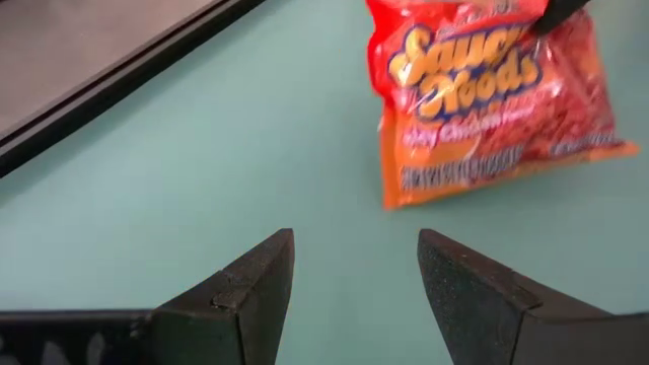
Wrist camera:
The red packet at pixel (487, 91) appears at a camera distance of 7 inches.
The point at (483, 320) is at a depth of 3 inches.
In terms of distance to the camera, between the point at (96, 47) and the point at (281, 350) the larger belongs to the point at (96, 47).
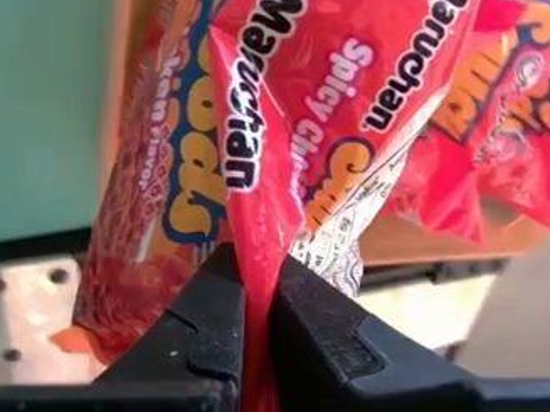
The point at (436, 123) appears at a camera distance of 9 inches.
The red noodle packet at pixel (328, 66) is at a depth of 4 inches.
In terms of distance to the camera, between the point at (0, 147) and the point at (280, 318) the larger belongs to the point at (0, 147).
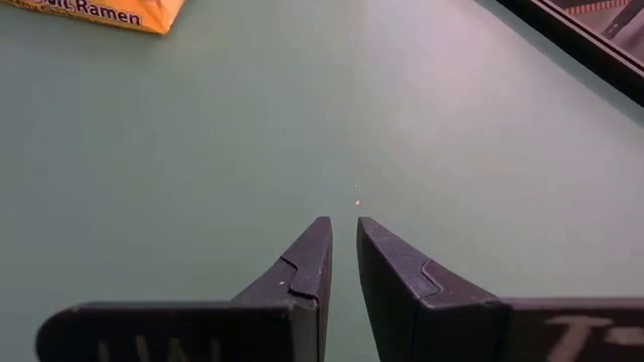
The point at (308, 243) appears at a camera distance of 3 inches.
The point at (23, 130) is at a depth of 6 inches.
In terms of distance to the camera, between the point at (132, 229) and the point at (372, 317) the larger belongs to the point at (132, 229).
